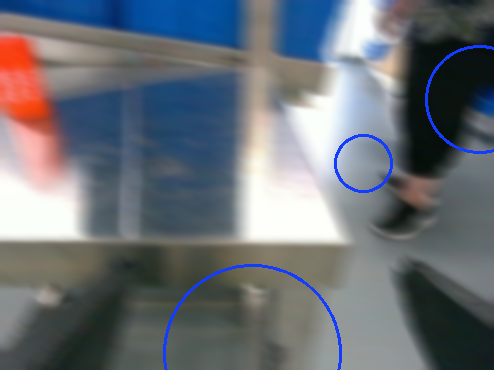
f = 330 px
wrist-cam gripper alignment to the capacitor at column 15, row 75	0.255 meters to the left; 0.001 meters up
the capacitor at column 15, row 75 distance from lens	0.363 meters
